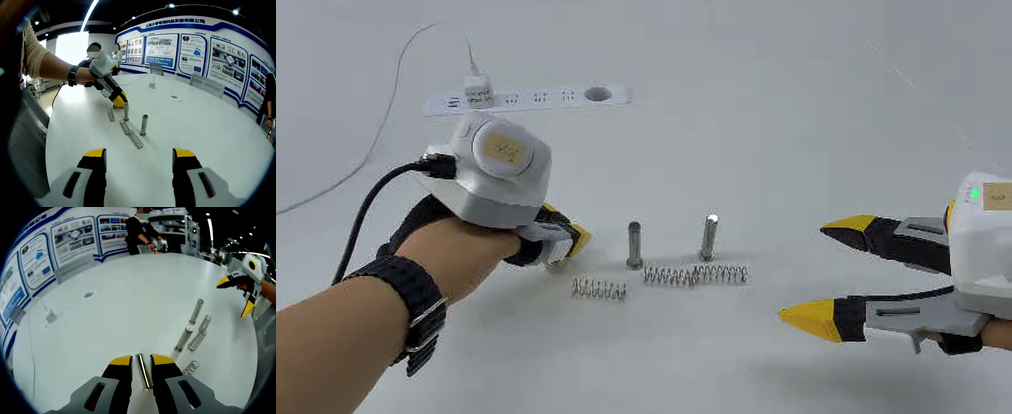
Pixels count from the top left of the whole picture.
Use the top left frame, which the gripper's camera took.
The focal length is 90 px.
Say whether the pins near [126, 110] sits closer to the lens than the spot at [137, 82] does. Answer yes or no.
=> Yes
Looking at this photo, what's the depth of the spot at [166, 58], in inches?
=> 83.8 inches
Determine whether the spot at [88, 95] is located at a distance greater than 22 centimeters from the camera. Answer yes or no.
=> Yes
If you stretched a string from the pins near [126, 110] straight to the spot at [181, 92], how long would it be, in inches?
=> 18.8 inches
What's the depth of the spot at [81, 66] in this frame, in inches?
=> 31.2 inches
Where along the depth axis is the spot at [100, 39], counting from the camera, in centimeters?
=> 328.0 centimeters
